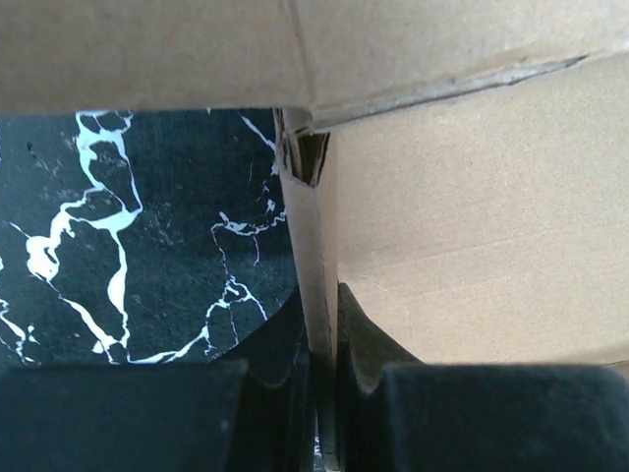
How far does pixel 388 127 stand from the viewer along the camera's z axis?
0.437 feet

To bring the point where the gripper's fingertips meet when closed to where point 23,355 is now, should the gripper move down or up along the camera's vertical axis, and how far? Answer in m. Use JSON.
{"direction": "down", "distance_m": 0.034}

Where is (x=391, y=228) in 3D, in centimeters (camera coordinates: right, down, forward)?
(2.8, -0.3, 15.5)

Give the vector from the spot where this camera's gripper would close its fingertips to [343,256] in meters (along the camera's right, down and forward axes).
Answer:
(0.007, -0.012, 0.011)

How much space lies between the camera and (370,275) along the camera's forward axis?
6.54 inches

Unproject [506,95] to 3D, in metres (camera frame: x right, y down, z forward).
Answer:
(0.059, -0.043, 0.128)

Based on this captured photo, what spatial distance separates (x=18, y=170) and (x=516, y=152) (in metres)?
0.165

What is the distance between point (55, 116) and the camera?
13.4cm

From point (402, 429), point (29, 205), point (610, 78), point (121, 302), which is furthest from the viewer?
point (121, 302)

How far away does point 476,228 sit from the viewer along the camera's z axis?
15.6 cm

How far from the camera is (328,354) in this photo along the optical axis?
3.30 inches

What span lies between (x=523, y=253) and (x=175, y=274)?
5.38 inches

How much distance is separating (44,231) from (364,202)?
115 mm

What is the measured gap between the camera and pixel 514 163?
141mm

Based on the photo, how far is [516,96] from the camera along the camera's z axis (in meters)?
0.128

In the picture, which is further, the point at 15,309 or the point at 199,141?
the point at 15,309

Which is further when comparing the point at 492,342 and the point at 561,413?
the point at 492,342

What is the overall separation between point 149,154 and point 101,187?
0.022 metres

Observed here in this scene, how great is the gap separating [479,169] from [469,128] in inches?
0.63

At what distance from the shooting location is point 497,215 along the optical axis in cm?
15.3

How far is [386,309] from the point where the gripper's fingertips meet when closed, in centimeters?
3.9

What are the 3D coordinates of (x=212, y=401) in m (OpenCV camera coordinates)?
(-0.008, 0.012, 0.032)

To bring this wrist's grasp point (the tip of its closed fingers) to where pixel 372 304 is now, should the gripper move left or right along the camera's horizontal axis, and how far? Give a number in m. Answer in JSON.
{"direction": "right", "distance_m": 0.020}

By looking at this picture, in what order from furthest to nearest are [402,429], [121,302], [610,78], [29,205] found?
[121,302]
[29,205]
[610,78]
[402,429]

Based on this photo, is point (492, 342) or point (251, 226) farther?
point (492, 342)

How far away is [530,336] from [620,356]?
0.052 meters

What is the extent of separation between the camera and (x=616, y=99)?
13.0 cm
